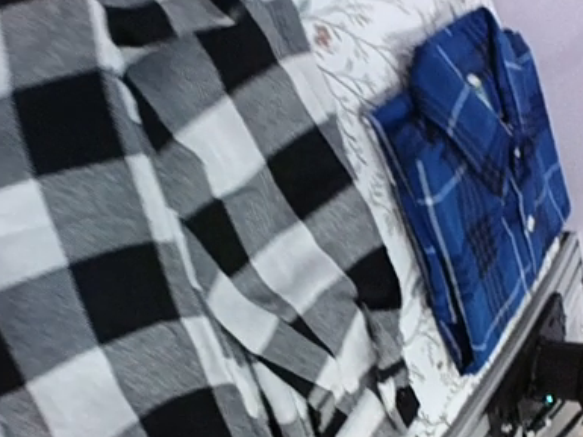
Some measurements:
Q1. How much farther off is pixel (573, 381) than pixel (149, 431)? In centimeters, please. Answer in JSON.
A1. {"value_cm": 24.5}

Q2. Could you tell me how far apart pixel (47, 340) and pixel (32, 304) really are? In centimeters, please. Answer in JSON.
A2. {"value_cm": 1.5}

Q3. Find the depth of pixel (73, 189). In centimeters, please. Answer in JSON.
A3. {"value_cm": 18.2}

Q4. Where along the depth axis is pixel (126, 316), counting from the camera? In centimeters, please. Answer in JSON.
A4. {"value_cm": 19.8}

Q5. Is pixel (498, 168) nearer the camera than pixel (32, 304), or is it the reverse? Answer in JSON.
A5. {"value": "pixel (32, 304)"}

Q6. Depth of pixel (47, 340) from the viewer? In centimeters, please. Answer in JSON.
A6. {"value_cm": 17.6}

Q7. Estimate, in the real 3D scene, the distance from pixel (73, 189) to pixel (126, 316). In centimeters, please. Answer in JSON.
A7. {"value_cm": 5.6}

